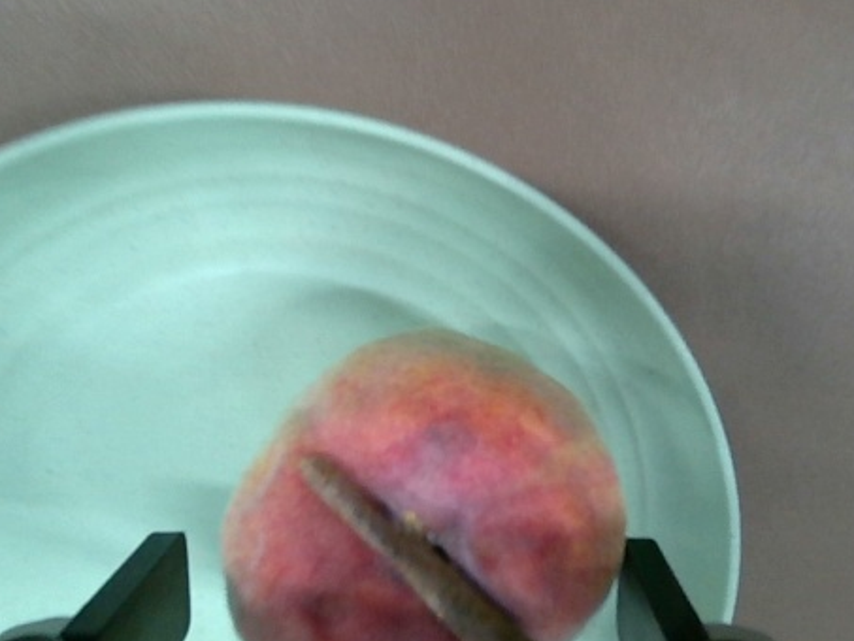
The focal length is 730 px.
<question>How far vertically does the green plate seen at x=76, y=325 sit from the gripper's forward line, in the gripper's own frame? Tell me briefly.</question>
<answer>Should be 5.0 centimeters up.</answer>
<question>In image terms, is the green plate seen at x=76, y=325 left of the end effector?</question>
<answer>Yes</answer>
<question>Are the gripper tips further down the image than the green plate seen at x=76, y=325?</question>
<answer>Yes.</answer>
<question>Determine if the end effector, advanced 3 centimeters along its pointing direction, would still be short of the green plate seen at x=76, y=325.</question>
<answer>No</answer>
